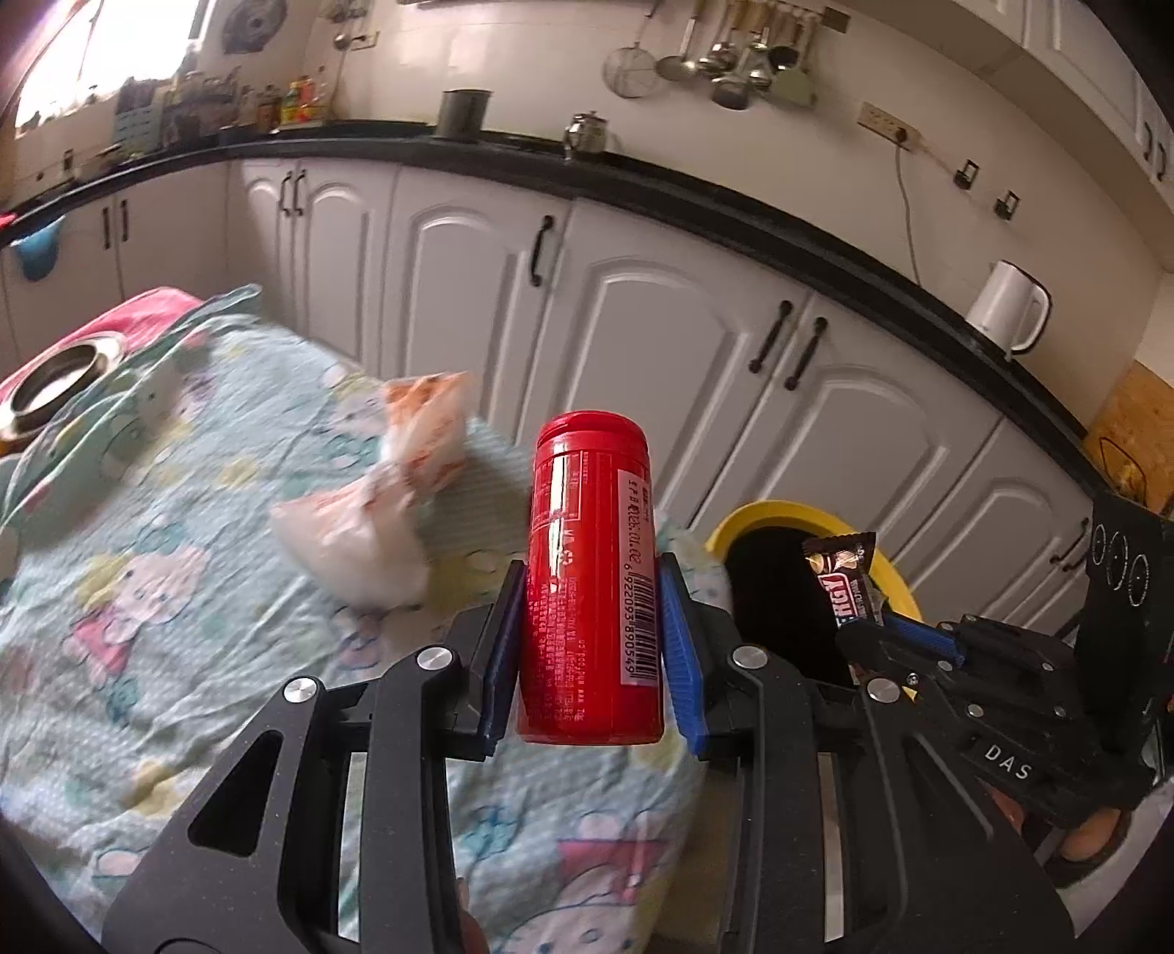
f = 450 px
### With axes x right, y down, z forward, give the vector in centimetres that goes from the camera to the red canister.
(0.1, 3.9, 9.2)

